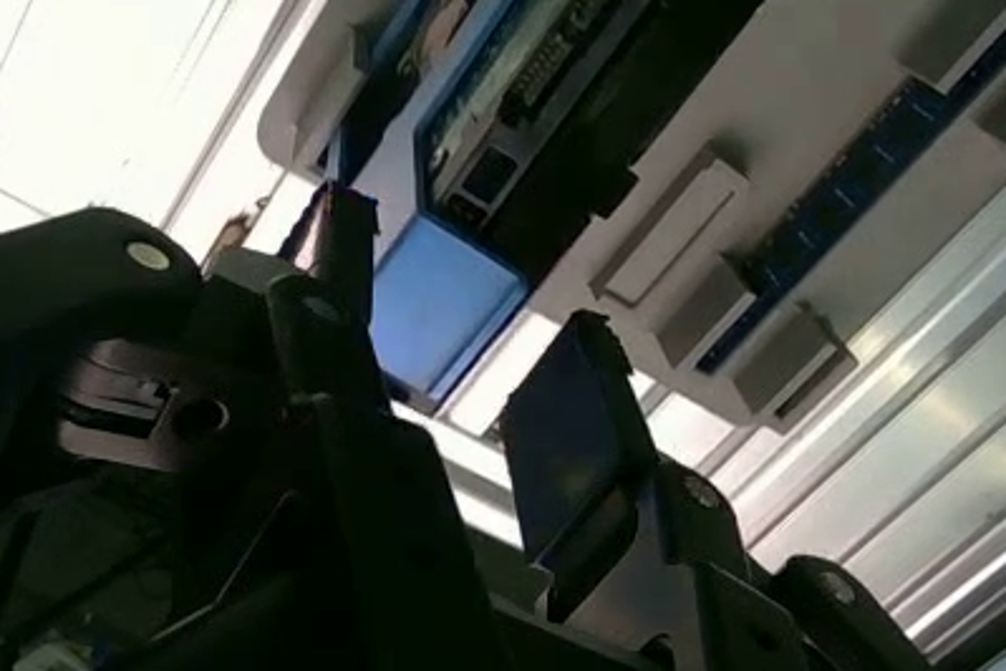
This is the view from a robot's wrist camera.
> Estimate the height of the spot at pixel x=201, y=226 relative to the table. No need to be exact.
About 0 cm
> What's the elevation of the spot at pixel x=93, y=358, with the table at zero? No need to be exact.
About 21 cm
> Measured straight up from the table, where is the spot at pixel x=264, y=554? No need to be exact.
About 22 cm
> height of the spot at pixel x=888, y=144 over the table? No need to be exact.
About 2 cm
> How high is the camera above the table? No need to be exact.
About 30 cm
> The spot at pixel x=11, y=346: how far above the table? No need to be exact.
About 22 cm
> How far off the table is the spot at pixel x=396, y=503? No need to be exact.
About 23 cm
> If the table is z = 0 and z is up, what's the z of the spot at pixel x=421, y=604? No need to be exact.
About 24 cm
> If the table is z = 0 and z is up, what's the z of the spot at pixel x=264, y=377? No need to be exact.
About 20 cm
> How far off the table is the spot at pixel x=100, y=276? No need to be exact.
About 20 cm
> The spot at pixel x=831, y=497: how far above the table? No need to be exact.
About 0 cm
